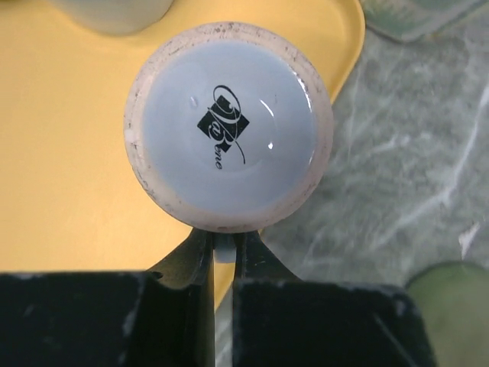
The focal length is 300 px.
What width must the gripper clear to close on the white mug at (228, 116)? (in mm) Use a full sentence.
A gripper closing on the white mug at (228, 116) needs an opening of about 66 millimetres.

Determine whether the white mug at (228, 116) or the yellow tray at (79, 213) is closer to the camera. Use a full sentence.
Of the yellow tray at (79, 213) and the white mug at (228, 116), the one nearer the lens is the white mug.

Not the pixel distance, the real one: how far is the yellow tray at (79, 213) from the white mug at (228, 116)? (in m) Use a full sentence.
Measured point to point, the yellow tray at (79, 213) and the white mug at (228, 116) are 0.159 metres apart.

